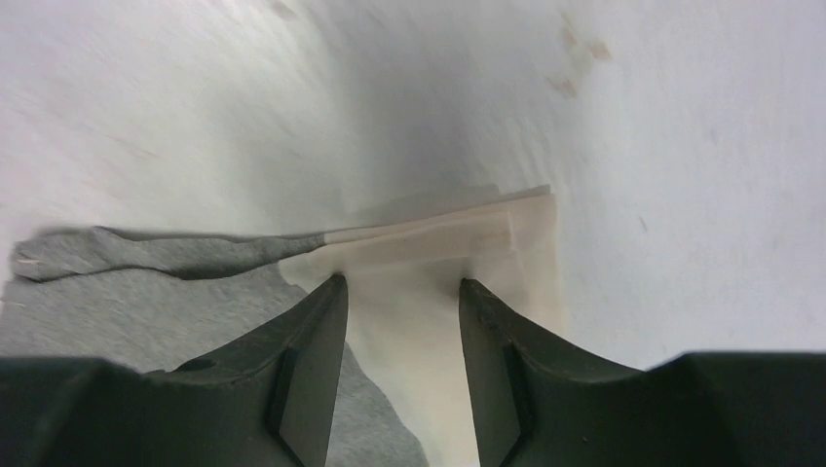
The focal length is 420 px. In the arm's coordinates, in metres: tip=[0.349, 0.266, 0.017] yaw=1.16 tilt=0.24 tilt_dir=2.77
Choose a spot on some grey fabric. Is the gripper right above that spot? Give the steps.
Grey fabric: at (101, 299)
Spot straight below the gripper: (401, 284)
Gap right in the image ≈ -0.114 m
Gap up in the image ≈ -0.011 m
Image right, in the arm's axes = (cos(yaw), sin(yaw)) = (cos(1.16), sin(1.16)) = (0.399, 0.917)
Image up, in the arm's axes = (-sin(yaw), cos(yaw)) = (-0.917, 0.399)
Move = gap right * image right + gap up * image up = -0.114 * (0.399, 0.917) + (-0.011) * (-0.917, 0.399) = (-0.035, -0.109) m
Goal = tip + move = (0.349, 0.266) + (-0.035, -0.109) = (0.314, 0.157) m
Distance to move = sqrt((-0.035)^2 + (-0.109)^2) = 0.114 m
Lined up (within 0.02 m)? 0.114 >= 0.02, so no
